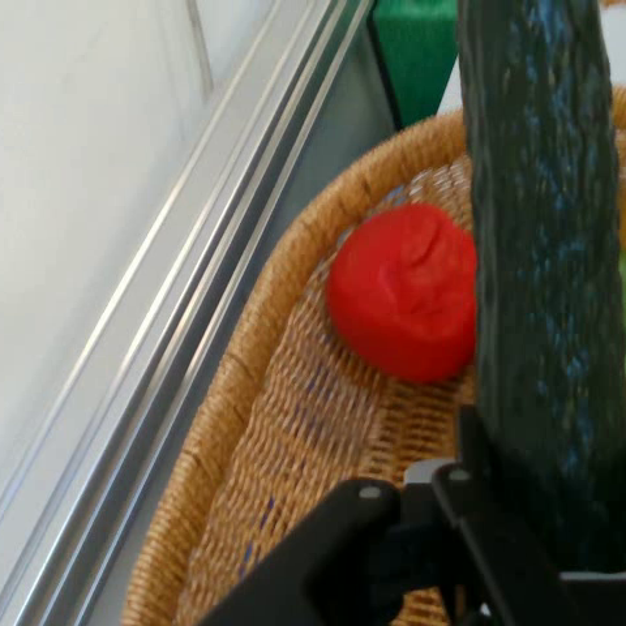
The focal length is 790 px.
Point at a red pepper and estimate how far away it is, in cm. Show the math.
Position in the image: (402, 281)
Opposite edges: (401, 208), (401, 377)
Apparent size = 377 − 208 = 169 px
Real size ≈ 7.6 cm
Depth = focal length × real size ÷ apparent size = 790 × 7.6 ÷ 169 = 35.5 cm
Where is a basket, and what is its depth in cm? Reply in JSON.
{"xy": [298, 417], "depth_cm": 35.4}
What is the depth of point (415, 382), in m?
0.374
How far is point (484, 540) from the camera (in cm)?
11.1
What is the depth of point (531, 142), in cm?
14.3
